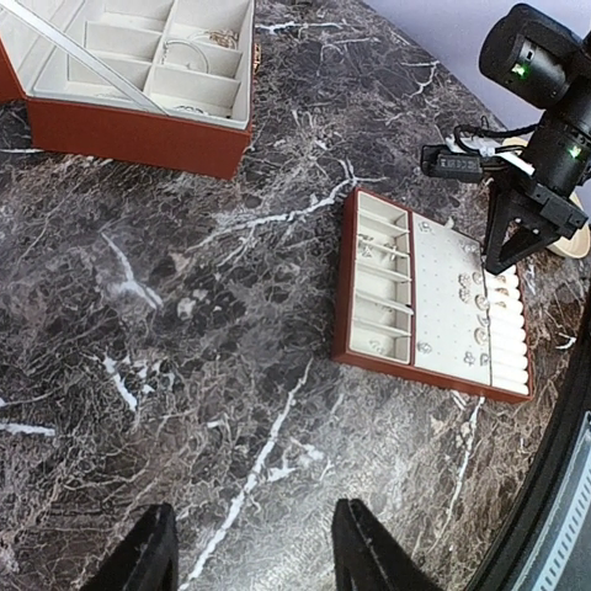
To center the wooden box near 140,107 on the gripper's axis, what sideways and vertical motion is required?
8.0cm left / 9.9cm up
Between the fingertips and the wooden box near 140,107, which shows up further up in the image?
the wooden box near 140,107
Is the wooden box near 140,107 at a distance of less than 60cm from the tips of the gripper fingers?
yes
